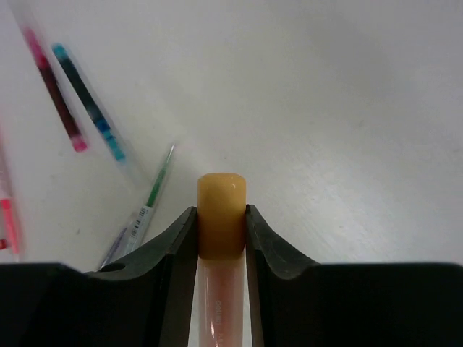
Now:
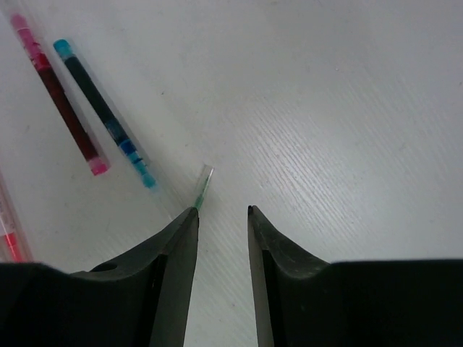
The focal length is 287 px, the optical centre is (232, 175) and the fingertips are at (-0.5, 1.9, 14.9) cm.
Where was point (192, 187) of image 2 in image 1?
[156, 161]
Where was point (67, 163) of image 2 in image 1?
[56, 141]
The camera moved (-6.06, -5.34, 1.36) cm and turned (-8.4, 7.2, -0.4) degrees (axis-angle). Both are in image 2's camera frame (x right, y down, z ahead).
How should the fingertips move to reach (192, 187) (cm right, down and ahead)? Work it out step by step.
Same point in image 1: (156, 161)
Lens distortion: small
Corrected for the turn = (156, 161) rotated by (8.4, -7.2, 0.4) degrees = (114, 116)
Disparity in x = 114 - 192 = -78 px
Pixels from centre = 114 - 232 = -118 px
Depth = (focal length · move right - pixels from centre · move ahead) / disparity = (287 · (-6.06) - (-118) · 1.36) / (-78) = (-1739.22 - (-160.48)) / (-78) = -1578.74 / (-78) = 20.2 cm
Right of the camera = (x - centre x) · depth / focal length = (192 - 232) · 20.2 / 287 = -2.8 cm
Down from the camera = (y - centre y) · depth / focal length = (187 - 175) · 20.2 / 287 = 0.8 cm
Offset = (right, down, depth) - fingertips = (-2.8, 0.8, 20.2) - (-0.5, 1.9, 14.9) = (-2.3, -1.1, 5.3) cm
Would the fingertips close on that exact spot? no
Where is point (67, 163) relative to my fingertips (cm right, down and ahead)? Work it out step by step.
Same point in image 1: (56, 141)
Lens distortion: small
Corrected for the turn = (56, 141) rotated by (8.4, -7.2, 0.4) degrees = (-4, 90)
Disparity in y = 90 - 163 = -73 px
Pixels from centre = 90 - 175 = -85 px
Depth = (focal length · move down - pixels from centre · move ahead) / disparity = (287 · (-5.34) - (-85) · 1.36) / (-73) = (-1532.58 - (-115.6)) / (-73) = -1416.98 / (-73) = 19.4 cm
Right of the camera = (x - centre x) · depth / focal length = (67 - 232) · 19.4 / 287 = -11.2 cm
Down from the camera = (y - centre y) · depth / focal length = (163 - 175) · 19.4 / 287 = -0.8 cm
Offset = (right, down, depth) - fingertips = (-11.2, -0.8, 19.4) - (-0.5, 1.9, 14.9) = (-10.7, -2.7, 4.5) cm
Would the fingertips close on that exact spot? no
